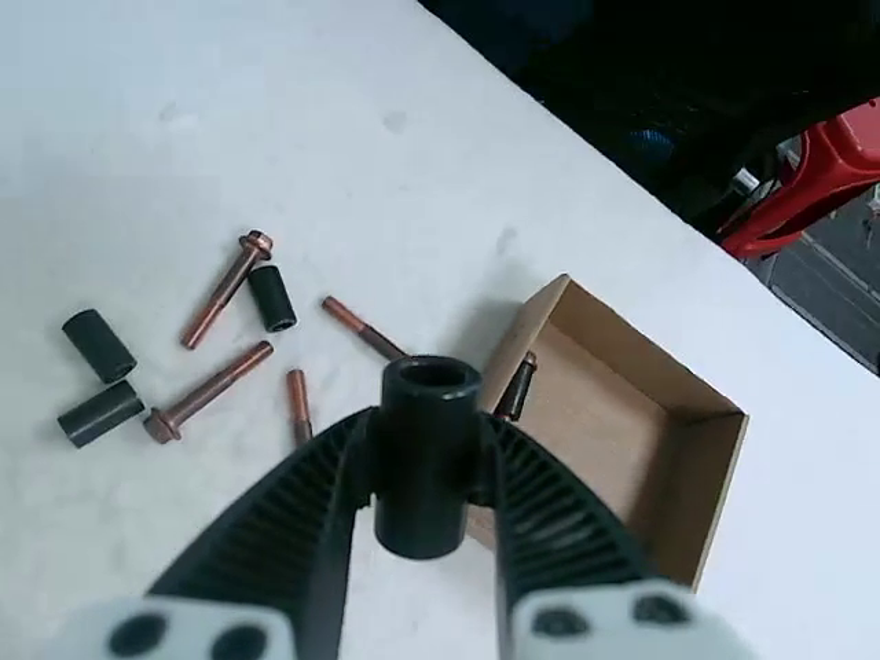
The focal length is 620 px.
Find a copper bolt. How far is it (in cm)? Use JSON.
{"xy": [255, 244], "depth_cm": 33.8}
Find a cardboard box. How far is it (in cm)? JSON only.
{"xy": [649, 436], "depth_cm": 41.2}
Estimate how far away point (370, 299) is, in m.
0.37
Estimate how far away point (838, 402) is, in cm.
48.9
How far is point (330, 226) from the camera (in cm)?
37.4
